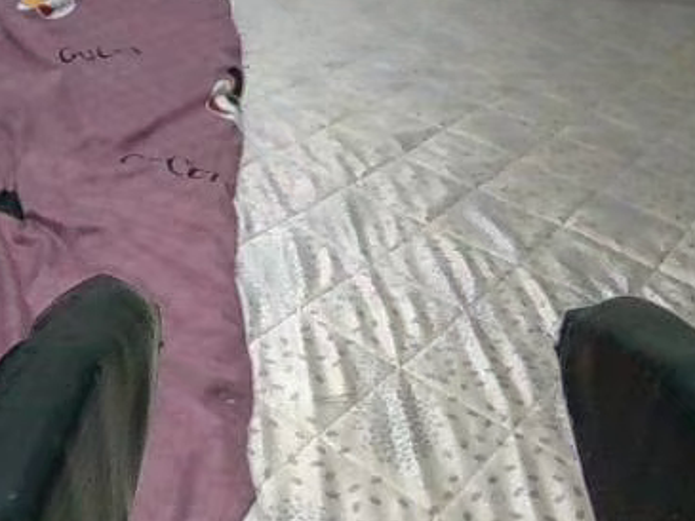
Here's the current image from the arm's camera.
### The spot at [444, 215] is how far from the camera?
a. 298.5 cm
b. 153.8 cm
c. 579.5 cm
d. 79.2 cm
d.

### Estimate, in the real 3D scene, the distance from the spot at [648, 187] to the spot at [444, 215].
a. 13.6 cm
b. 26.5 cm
b.

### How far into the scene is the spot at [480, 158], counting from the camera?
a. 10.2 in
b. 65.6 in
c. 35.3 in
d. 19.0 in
c.

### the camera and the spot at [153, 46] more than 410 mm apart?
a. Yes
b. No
a.

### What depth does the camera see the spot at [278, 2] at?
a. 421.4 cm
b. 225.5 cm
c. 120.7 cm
c.

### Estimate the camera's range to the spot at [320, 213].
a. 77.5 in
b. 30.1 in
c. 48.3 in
b.

